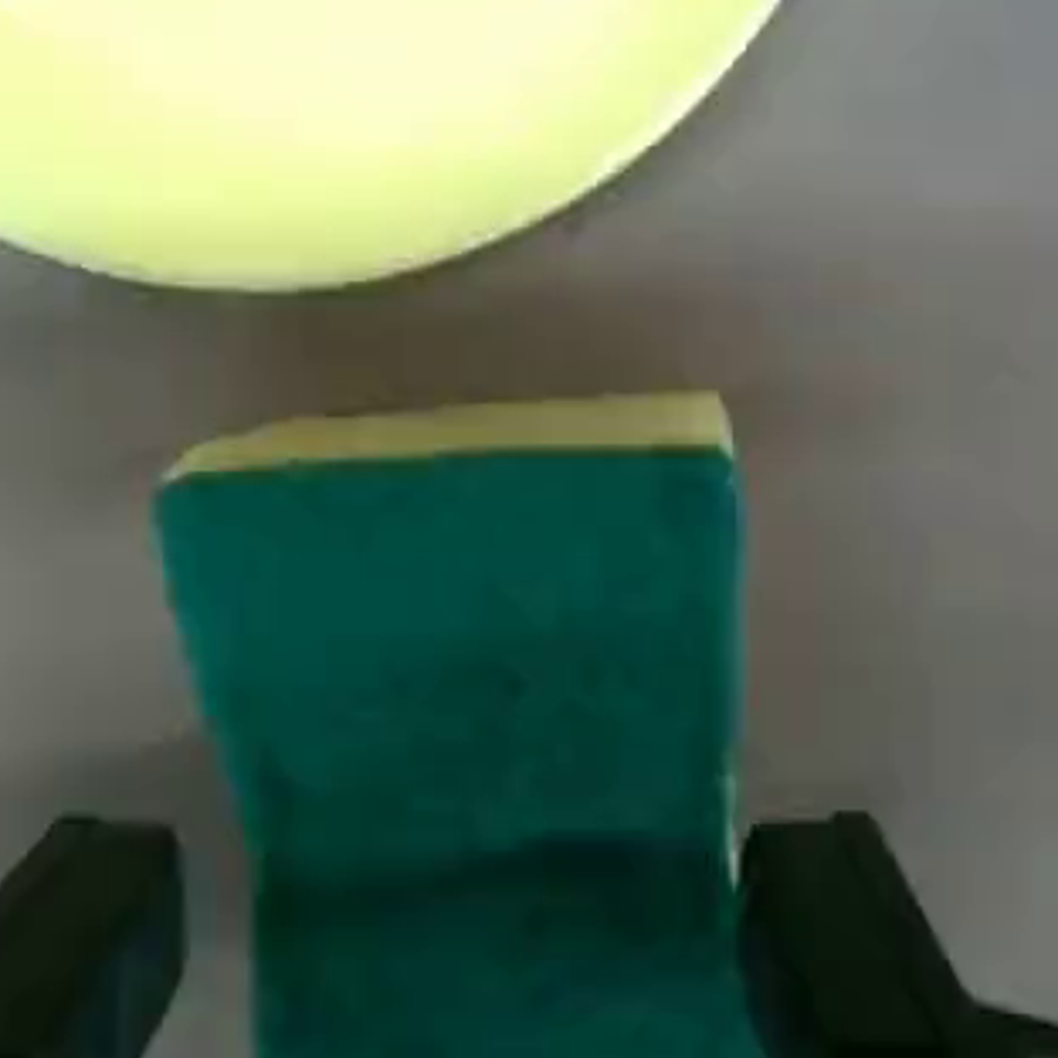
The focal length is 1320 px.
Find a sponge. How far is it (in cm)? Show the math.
Location: (462, 618)
Edge pixels: (247, 821), (727, 782)
Span in the image = √((727 - 247)² + (821 - 782)²) = 482 px
Real span ≈ 5.9 cm
Depth = focal length × real span / span in the image = 1320 × 5.9 / 482 = 16.2 cm
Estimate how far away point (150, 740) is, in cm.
18.7
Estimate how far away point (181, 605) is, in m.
0.153
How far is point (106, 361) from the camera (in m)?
0.174
